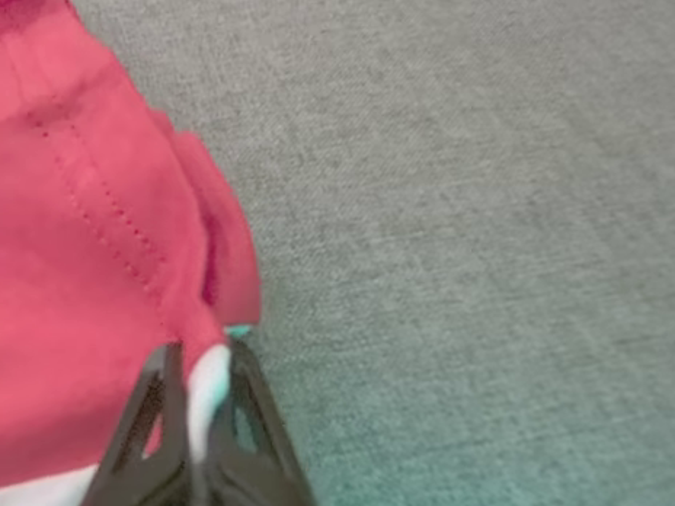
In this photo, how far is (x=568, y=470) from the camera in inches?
4.29

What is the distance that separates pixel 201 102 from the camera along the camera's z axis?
0.156 meters

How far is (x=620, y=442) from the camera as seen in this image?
4.43 inches

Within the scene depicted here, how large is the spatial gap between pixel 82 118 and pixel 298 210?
44 millimetres

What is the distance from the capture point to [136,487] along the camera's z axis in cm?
7.4

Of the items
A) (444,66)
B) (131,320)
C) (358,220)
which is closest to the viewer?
(131,320)

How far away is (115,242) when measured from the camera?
0.385 feet

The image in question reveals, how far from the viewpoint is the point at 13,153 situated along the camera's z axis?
0.126 meters

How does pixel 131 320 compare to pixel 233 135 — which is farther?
pixel 233 135

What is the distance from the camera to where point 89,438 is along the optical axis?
0.326 feet

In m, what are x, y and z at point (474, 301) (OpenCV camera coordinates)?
(0.022, 0.008, 0.127)

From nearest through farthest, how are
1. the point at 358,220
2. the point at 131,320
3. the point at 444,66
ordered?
the point at 131,320
the point at 358,220
the point at 444,66

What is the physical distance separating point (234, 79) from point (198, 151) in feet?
0.129

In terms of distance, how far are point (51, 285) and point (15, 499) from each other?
37 mm

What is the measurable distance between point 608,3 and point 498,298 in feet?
0.331

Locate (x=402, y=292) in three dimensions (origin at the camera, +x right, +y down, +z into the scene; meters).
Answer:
(0.010, 0.007, 0.126)

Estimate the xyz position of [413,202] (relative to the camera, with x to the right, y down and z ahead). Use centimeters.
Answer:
(1.3, -0.9, 14.0)

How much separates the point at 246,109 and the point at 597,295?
7.7cm

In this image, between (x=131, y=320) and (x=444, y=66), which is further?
(x=444, y=66)

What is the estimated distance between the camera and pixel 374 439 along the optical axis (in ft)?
0.356

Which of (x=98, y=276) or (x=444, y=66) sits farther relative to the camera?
(x=444, y=66)

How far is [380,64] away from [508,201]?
0.156 feet

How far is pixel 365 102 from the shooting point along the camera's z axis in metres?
0.160
